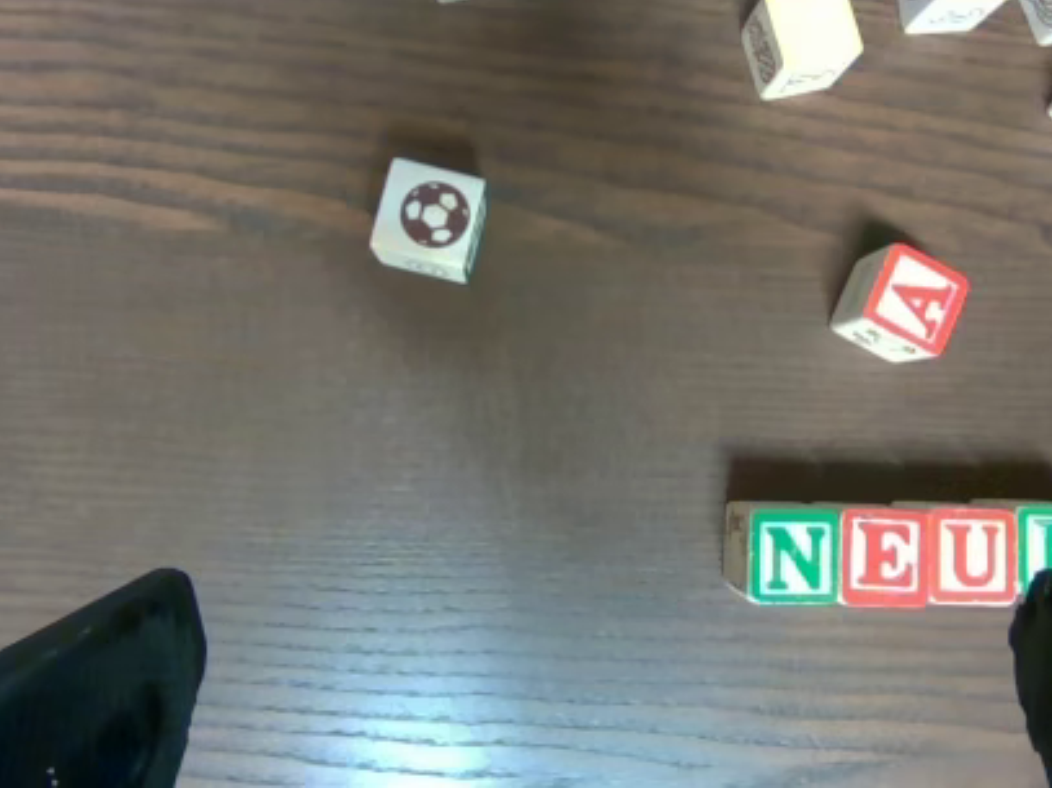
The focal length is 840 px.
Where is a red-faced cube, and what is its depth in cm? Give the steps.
Pixel: (908, 293)
Edge pixels: (876, 354), (925, 257)
Apparent size = sqrt((925 - 876)^2 + (354 - 257)^2) = 109 px
True size ≈ 3.7 cm
Depth = focal length * true size / apparent size = 840 * 3.7 / 109 = 28.5 cm
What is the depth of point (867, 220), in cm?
31.3
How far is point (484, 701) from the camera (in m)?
0.275
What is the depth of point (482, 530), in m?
0.282
